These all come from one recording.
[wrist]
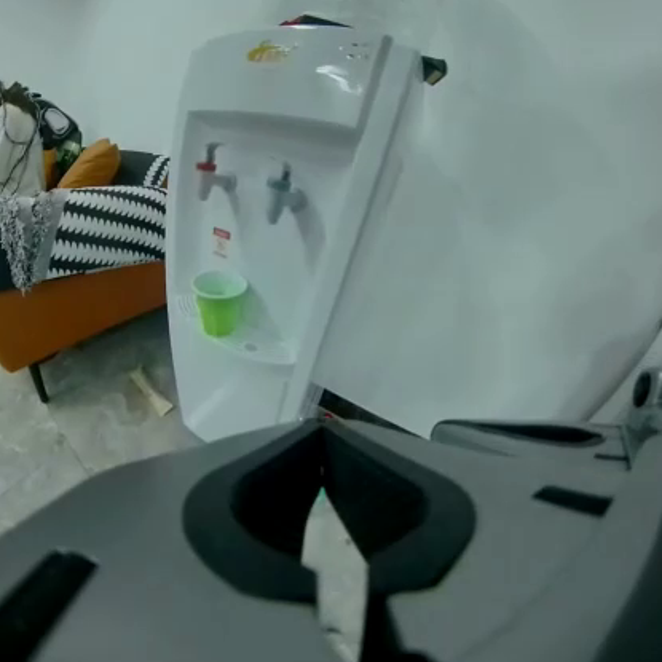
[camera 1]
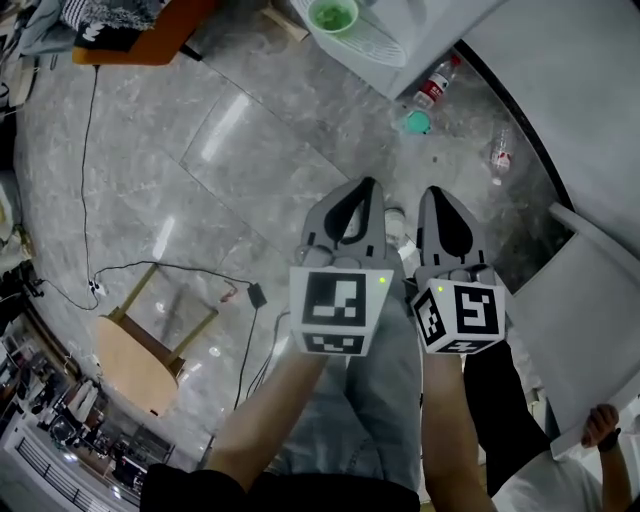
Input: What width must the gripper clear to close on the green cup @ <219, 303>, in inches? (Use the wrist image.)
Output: 2.3 in.
